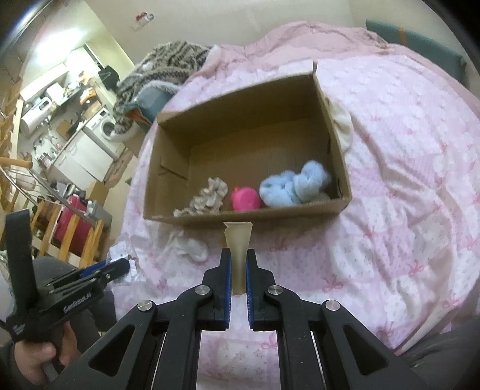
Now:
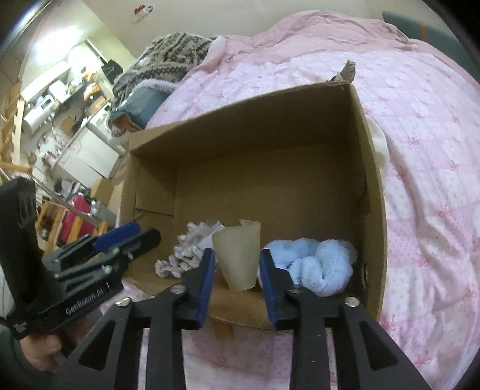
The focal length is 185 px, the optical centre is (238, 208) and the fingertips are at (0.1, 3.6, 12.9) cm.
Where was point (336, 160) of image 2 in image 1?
[310, 128]
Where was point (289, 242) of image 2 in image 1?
[282, 174]
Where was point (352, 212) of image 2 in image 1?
[326, 159]
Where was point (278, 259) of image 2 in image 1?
[275, 183]
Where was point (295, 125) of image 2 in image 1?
[279, 104]
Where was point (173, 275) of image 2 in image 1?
[191, 216]
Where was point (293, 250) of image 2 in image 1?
[285, 177]
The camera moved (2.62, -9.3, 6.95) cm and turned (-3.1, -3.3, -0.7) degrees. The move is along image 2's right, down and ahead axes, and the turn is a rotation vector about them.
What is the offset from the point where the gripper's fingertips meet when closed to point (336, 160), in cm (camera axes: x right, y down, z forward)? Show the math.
Same point in image 1: (310, 128)
Lens distortion: too large to triangulate
Depth ≈ 19.2 cm
Right of the camera ≈ 11.6 cm
Down from the camera ≈ -5.6 cm
From the fingertips = (right, down, depth) − fingertips = (11.6, -5.6, 19.2) − (0.1, 3.6, 12.9) = (11.5, -9.2, 6.3) cm
Between the fingers? no
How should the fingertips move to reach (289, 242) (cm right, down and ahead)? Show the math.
Same point in image 1: (282, 174)
Lens distortion: small
Without the rotation = (282, 174) rotated by (3.1, 3.3, 0.7) degrees = (295, 164)
Disparity in y = 164 − 242 = -78 px
Pixels from centre = 164 − 208 = -44 px
Depth = (focal length × move down − pixels from centre × move ahead) ÷ disparity = (185 × (-9.3) − (-44) × 6.95) ÷ (-78) = (-1720.5 − (-305.8)) ÷ (-78) = -1414.7 ÷ (-78) = 18.1 cm
Right of the camera ≈ 5.2 cm
Down from the camera ≈ 3.5 cm
From the fingertips = (right, down, depth) − fingertips = (5.2, 3.5, 18.1) − (0.1, 3.6, 12.9) = (5.1, -0.1, 5.2) cm
Between the fingers? no
